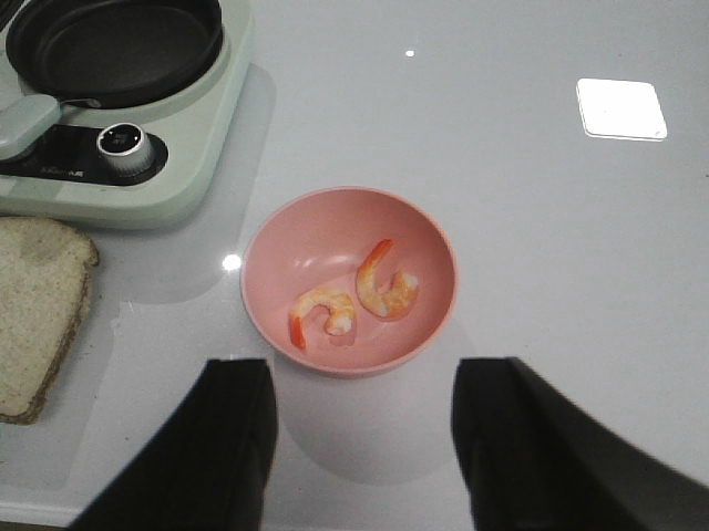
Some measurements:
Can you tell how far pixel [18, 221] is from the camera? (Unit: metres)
0.374 m
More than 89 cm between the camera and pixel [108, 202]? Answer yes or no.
no
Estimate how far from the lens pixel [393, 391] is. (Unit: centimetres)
34.3 cm
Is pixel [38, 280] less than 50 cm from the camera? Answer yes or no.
yes
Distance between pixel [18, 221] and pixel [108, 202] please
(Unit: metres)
0.072 m
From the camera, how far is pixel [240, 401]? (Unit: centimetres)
9.3 cm
